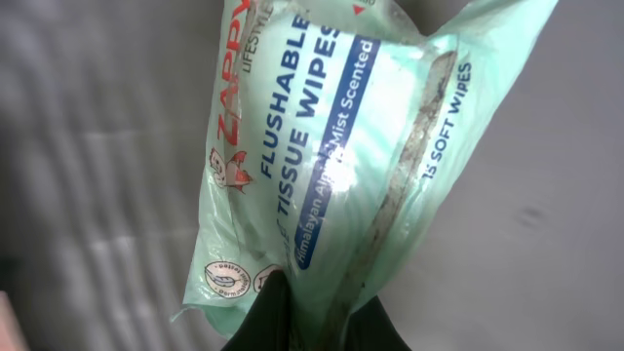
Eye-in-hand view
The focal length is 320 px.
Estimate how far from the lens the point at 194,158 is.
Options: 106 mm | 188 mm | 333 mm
106 mm
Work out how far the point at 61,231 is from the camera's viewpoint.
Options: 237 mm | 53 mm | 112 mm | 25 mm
112 mm
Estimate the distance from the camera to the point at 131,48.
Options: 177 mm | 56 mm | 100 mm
100 mm
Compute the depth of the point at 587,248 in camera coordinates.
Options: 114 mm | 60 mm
114 mm
